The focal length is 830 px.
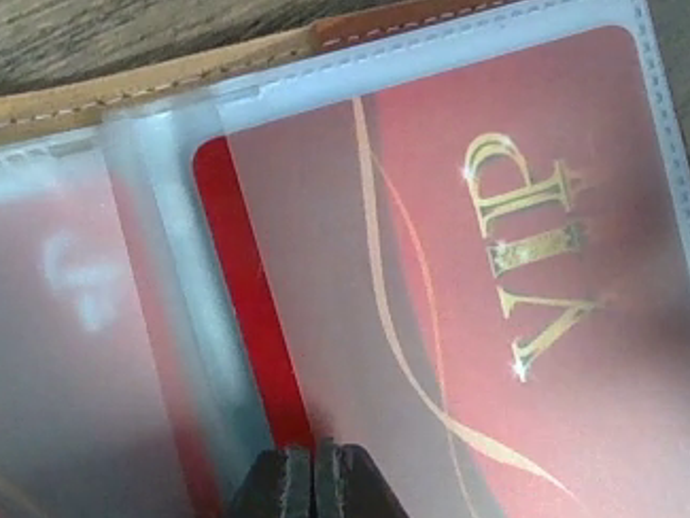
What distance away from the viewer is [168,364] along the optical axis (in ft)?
0.290

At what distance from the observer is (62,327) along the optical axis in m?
0.080

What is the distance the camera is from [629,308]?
103mm

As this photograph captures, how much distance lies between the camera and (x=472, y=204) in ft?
0.320

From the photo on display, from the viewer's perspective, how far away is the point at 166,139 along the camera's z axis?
88mm

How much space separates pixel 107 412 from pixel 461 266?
0.140 feet

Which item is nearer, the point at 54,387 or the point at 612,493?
the point at 54,387

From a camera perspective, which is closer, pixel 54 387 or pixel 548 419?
pixel 54 387

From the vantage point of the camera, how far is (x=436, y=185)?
0.316ft

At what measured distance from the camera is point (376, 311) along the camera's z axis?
0.097m

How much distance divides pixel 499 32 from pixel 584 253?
2.8 cm

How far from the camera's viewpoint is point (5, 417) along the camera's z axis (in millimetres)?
76

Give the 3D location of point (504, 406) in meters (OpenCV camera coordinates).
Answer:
(0.019, 0.017, 0.102)

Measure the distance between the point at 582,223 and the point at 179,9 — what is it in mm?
54

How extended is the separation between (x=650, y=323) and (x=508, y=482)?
26mm

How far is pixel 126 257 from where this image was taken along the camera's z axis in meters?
0.085

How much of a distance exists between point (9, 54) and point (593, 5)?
0.222 ft

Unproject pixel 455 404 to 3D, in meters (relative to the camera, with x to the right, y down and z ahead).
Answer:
(0.013, 0.017, 0.100)

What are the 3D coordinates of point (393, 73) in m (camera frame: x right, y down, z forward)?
(0.005, -0.021, 0.094)
